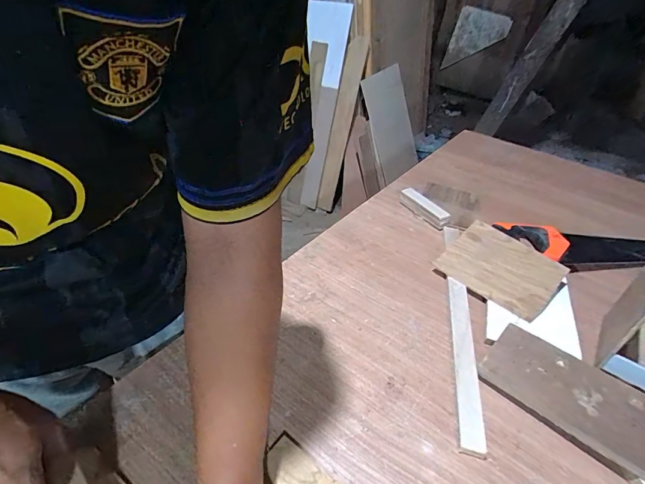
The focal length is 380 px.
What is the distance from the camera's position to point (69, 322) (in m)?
0.402

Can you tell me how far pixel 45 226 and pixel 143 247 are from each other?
0.524 feet

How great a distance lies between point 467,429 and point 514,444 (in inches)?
2.18

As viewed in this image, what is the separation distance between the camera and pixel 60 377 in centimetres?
48.5

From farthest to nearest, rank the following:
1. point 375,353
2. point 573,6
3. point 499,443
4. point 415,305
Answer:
1. point 573,6
2. point 415,305
3. point 375,353
4. point 499,443

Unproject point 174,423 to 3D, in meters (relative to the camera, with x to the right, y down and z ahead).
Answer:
(-0.165, 0.201, 0.424)

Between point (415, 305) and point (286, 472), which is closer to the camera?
point (286, 472)

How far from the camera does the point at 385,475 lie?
15.58 inches

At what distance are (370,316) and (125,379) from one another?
328 mm

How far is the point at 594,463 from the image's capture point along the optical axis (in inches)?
16.45

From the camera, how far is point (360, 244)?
0.696 metres

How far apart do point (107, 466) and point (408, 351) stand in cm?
36.8

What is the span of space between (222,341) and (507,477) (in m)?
0.339

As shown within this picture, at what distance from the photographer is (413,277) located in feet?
2.080

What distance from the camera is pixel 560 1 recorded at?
5.132ft

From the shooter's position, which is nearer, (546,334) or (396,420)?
(396,420)

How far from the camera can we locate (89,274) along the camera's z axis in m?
0.373

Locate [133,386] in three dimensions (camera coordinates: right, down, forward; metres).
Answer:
(-0.226, 0.172, 0.455)

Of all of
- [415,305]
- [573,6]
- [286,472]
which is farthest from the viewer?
[573,6]

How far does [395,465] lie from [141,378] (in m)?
0.312

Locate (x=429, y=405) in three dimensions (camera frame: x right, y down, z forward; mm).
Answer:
(129, 198, 460)

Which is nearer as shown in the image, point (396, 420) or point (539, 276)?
point (396, 420)

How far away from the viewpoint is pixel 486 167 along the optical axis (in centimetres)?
103.7
